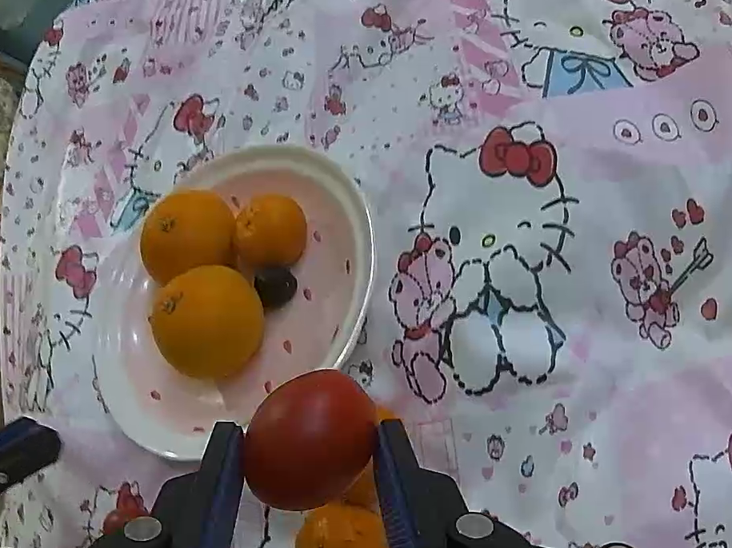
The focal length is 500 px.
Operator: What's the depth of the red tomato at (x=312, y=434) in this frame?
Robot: 11.2 cm.
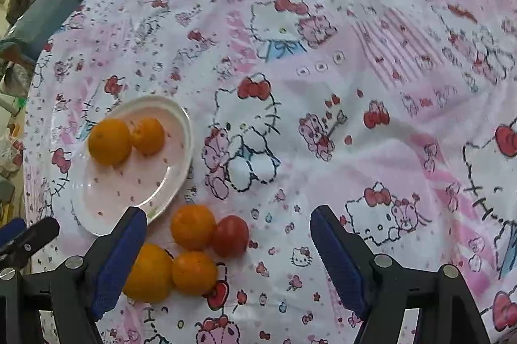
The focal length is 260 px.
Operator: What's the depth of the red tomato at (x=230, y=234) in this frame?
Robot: 21.0 cm.
